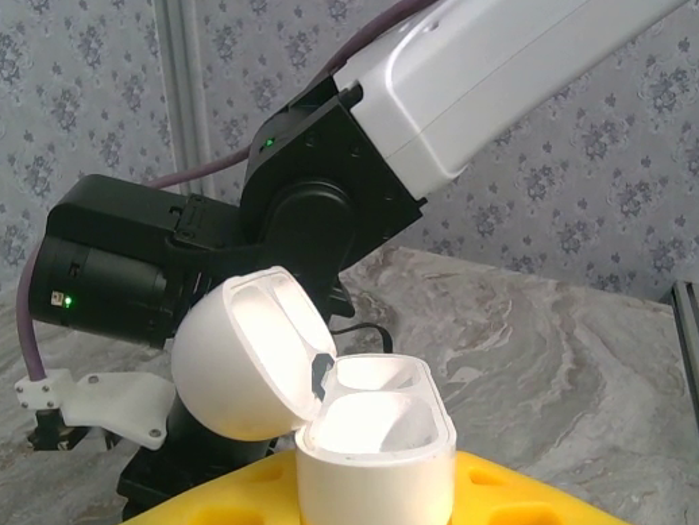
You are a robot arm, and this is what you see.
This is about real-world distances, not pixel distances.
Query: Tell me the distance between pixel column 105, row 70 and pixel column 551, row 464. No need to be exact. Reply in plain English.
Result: Straight-line distance, pixel column 105, row 70 to pixel column 551, row 464: 27 inches.
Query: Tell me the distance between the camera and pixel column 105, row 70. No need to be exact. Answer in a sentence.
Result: The camera is separated from pixel column 105, row 70 by 28 inches.
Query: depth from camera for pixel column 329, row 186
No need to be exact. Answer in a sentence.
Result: The depth of pixel column 329, row 186 is 8 inches.
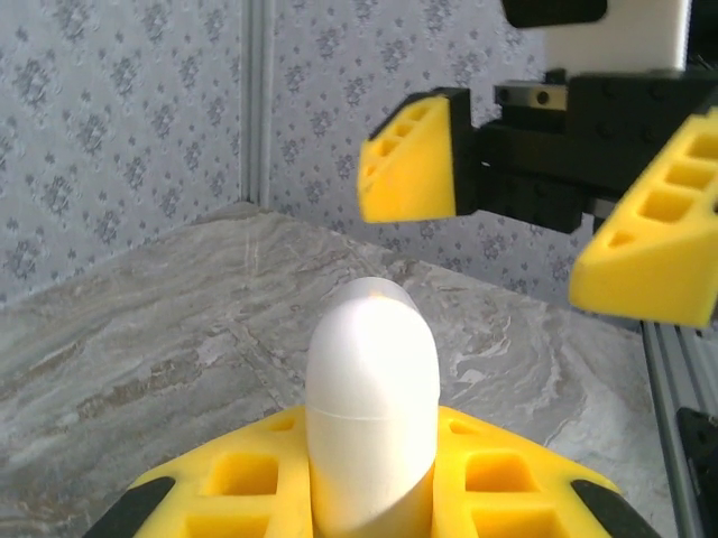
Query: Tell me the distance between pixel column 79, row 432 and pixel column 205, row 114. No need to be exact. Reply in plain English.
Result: Straight-line distance, pixel column 79, row 432 to pixel column 205, row 114: 21 inches.
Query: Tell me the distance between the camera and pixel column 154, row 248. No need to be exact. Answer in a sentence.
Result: The camera is separated from pixel column 154, row 248 by 26 inches.
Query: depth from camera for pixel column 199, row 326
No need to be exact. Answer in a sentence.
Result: The depth of pixel column 199, row 326 is 20 inches.
